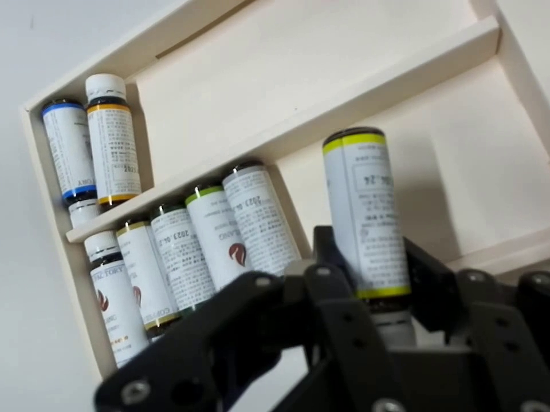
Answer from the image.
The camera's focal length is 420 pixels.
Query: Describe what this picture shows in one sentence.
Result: A black gripper is holding a small labelled bottle over a cream-coloured tray with compartments, with several similar bottles gathered at the left side.
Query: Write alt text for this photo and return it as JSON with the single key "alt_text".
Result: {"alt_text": "A black gripper holds a small bottle with yellow-green bands above a pale divided tray, where more labelled bottles are lined up on the left."}
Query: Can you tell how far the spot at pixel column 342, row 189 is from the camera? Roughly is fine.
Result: It's roughly 151 mm from the lens.
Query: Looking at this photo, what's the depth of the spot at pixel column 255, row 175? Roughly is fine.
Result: It's about 210 mm away.
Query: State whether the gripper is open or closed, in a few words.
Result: Closed around a bottle
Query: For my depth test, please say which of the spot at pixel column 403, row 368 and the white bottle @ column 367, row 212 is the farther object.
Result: The white bottle @ column 367, row 212 is further away.
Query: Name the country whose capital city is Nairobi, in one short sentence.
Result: Nairobi is the capital of Kenya.
